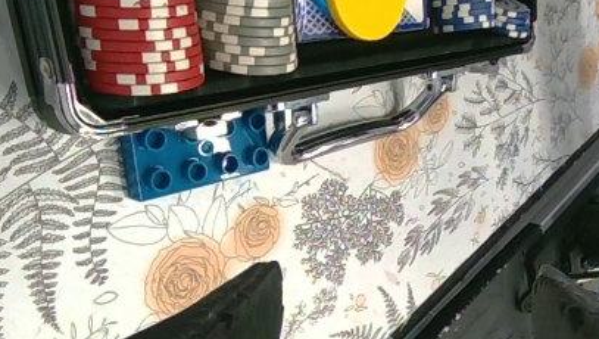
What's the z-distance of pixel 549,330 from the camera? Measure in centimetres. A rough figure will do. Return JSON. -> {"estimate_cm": 12}
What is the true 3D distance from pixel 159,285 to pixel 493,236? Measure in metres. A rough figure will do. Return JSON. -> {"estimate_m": 0.27}
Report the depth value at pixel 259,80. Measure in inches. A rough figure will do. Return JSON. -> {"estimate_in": 10}
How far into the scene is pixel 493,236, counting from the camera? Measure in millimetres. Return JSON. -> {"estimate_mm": 456}
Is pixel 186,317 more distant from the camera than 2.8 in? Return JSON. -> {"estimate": true}
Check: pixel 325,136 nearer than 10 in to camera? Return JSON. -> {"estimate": false}
